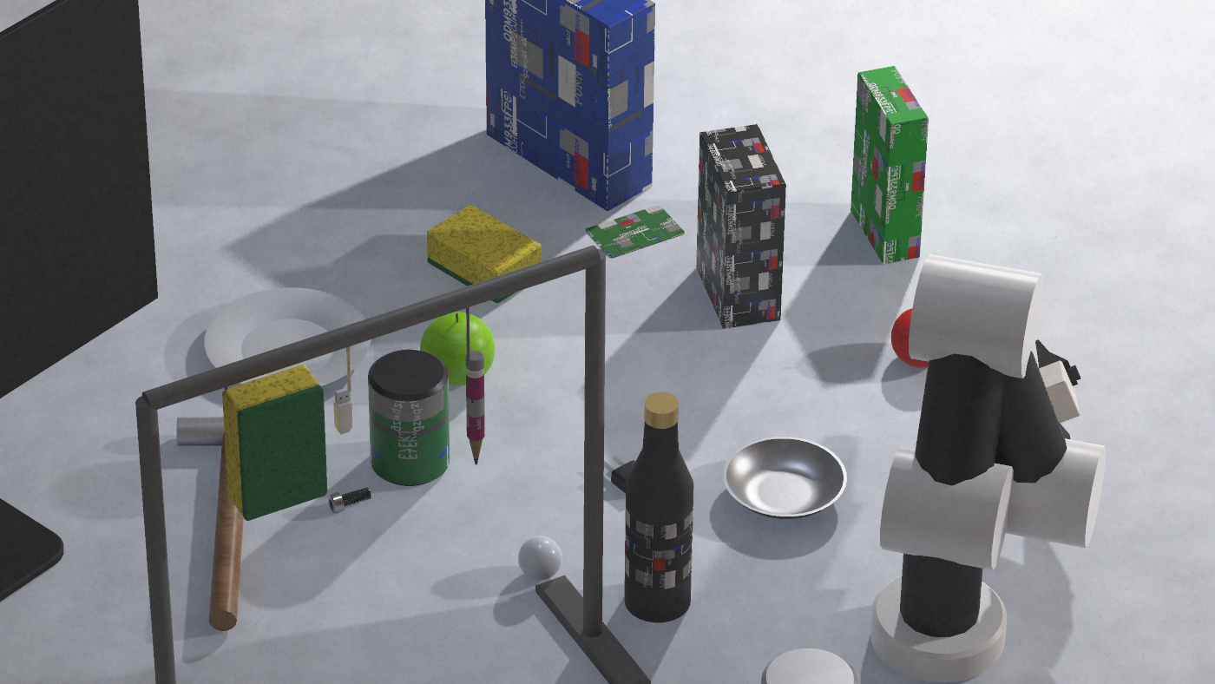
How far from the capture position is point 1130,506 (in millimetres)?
4264

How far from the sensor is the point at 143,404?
12.082 feet

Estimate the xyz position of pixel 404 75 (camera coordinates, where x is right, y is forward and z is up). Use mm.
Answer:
(-211, 4793, 277)

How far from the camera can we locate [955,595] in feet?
13.254

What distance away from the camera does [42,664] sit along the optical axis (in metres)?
4.083

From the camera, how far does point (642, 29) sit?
4511mm

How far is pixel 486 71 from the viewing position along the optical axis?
15.294 feet

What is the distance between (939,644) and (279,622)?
1.943 ft

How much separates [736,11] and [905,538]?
1.044m

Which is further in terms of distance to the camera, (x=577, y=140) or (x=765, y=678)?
(x=577, y=140)

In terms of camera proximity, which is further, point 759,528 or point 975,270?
point 759,528

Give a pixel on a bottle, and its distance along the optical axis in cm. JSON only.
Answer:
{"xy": [659, 519], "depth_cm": 405.6}

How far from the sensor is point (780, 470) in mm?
4293

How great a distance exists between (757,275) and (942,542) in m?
0.528

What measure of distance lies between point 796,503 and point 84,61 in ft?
2.555

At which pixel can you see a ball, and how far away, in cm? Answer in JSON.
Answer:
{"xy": [540, 558], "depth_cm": 415.0}

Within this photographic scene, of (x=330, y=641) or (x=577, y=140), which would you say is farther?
(x=577, y=140)

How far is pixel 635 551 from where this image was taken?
4091mm

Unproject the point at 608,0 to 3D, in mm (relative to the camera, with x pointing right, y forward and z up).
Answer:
(1, 4507, 335)
